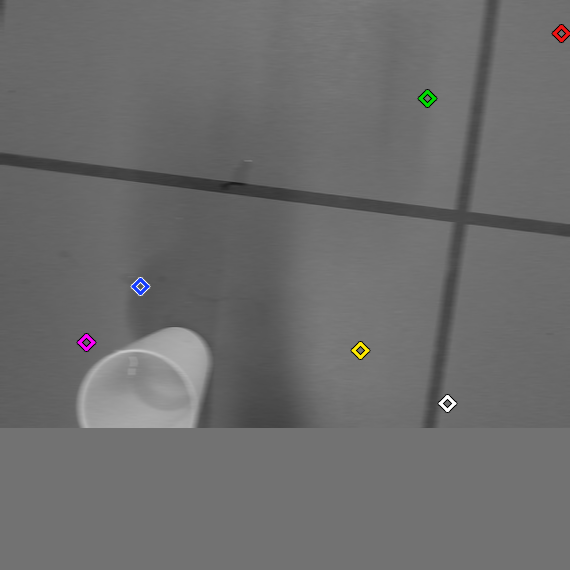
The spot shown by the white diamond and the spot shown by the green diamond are 24.4cm apart.
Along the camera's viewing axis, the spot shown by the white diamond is 33.1cm out.
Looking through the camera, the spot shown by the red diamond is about 31.4cm away.
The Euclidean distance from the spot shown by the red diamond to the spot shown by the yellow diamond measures 29.2cm.
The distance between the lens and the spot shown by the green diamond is 32.2cm.
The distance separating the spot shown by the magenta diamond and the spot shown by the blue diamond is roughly 6.7cm.
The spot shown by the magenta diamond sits 34.4cm from the camera.
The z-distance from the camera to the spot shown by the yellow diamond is 33.3cm.
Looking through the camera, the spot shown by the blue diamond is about 33.9cm away.
